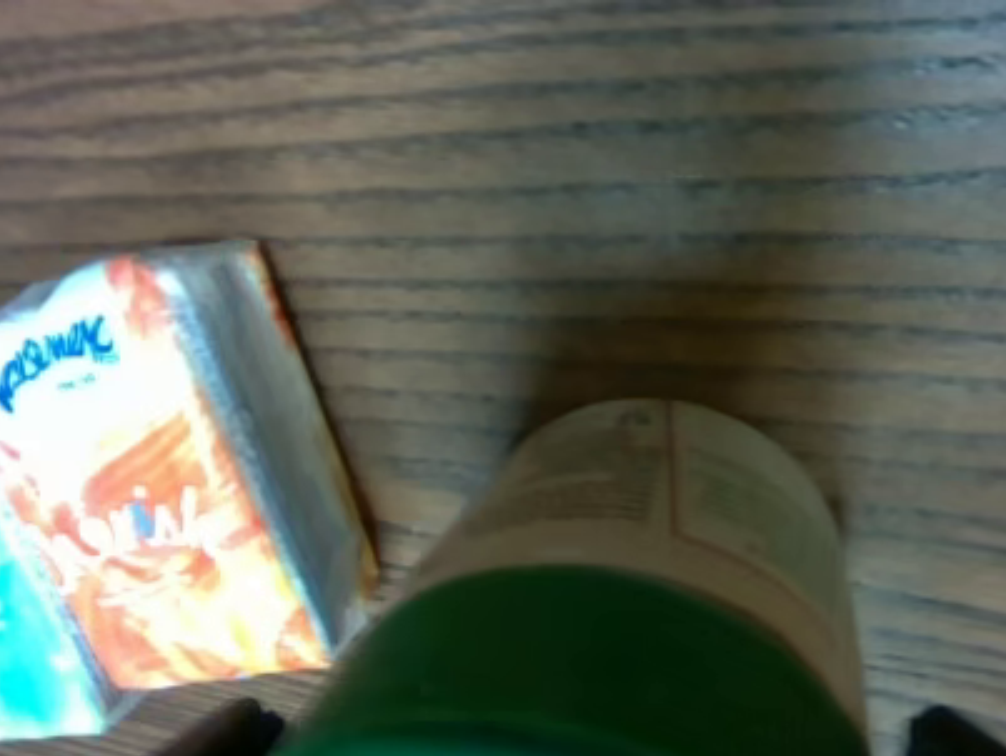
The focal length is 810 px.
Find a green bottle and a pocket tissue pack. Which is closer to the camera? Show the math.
Green bottle: pixel (579, 739), depth ≈ 6.3 cm
Pocket tissue pack: pixel (151, 449), depth ≈ 13.1 cm
Depths: 6.3 < 13.1
Answer: green bottle
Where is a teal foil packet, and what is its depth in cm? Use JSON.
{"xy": [1, 659], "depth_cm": 15.2}
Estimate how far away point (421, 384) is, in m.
0.15
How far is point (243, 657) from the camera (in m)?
0.14
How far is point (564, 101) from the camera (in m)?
0.13
